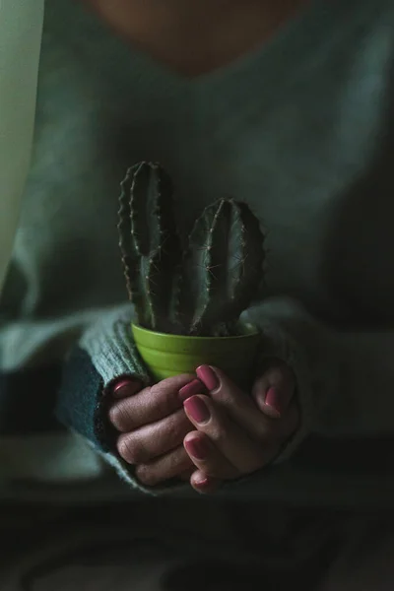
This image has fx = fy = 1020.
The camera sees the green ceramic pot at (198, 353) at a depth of 25 in.
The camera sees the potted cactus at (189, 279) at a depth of 27 in.
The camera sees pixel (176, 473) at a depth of 26 in.
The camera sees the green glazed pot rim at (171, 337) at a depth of 25 in.
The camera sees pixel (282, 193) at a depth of 33 in.
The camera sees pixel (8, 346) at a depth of 31 in.
